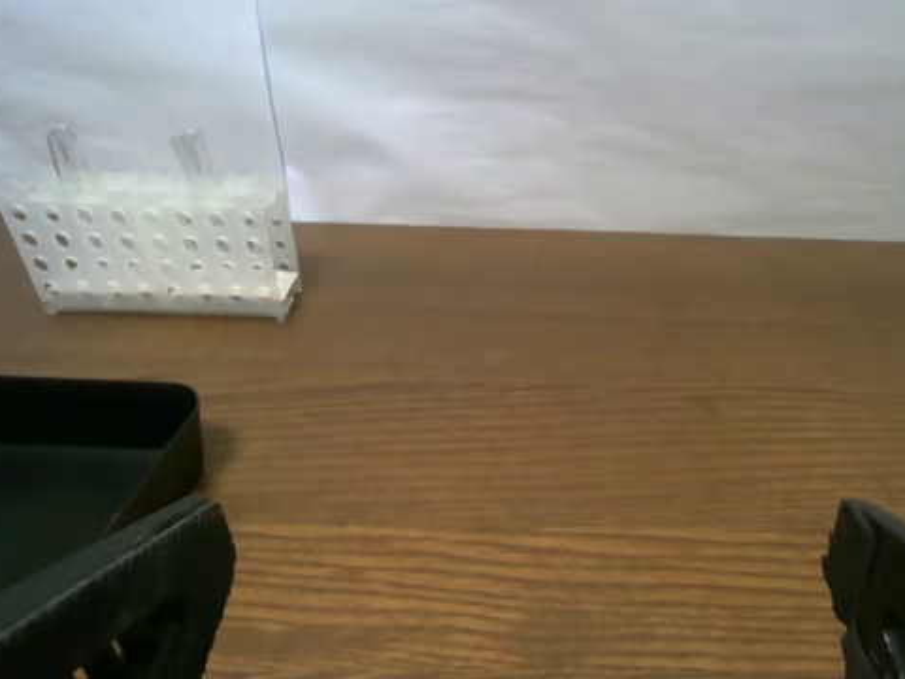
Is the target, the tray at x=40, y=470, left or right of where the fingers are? left
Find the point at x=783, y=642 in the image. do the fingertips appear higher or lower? higher
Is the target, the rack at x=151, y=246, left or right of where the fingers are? left
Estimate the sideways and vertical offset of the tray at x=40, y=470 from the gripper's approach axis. left by 26.3 centimeters and down by 13.9 centimeters
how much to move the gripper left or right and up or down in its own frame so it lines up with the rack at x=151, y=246 left by 27.1 centimeters and down by 6.9 centimeters
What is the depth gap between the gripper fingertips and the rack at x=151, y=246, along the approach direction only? 33.5 centimeters
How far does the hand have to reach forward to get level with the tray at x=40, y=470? 17.8 centimeters
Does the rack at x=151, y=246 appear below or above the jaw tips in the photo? above
